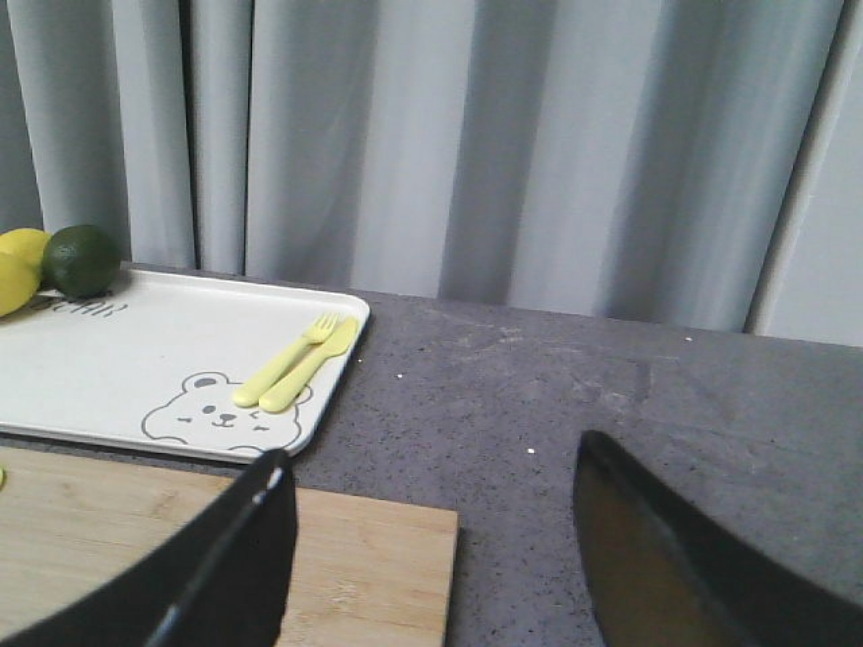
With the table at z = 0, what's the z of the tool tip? Roughly 22.3 cm.
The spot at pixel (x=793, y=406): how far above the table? Roughly 0.0 cm.
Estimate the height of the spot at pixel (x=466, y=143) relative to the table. Roughly 16.7 cm.
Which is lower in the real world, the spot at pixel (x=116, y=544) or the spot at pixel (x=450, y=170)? The spot at pixel (x=116, y=544).
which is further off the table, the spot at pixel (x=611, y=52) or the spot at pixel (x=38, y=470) The spot at pixel (x=611, y=52).
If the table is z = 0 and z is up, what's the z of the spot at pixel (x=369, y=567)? Roughly 1.7 cm.
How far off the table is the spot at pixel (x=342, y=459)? Roughly 0.0 cm.
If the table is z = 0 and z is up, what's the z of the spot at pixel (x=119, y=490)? Roughly 1.8 cm.
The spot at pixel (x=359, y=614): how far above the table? Roughly 1.7 cm.
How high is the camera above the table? Roughly 30.2 cm.
